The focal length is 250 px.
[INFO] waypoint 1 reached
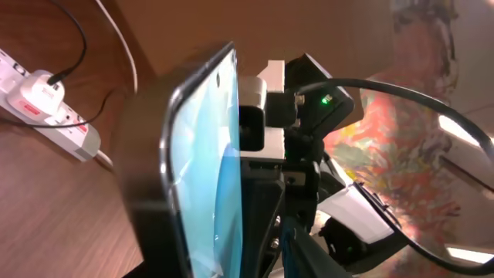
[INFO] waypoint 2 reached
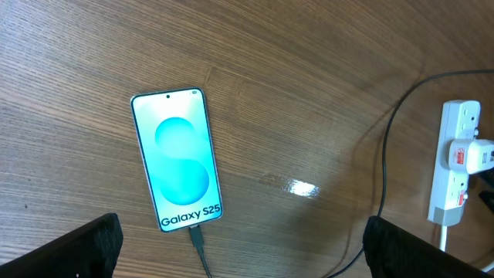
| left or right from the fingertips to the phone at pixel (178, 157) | Left |
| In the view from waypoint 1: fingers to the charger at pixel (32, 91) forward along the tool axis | 242 millimeters |
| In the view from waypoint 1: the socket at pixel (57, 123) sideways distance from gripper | Left 286 millimeters |
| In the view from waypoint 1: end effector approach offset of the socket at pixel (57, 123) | 275 millimeters |
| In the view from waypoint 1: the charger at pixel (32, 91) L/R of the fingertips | Left |
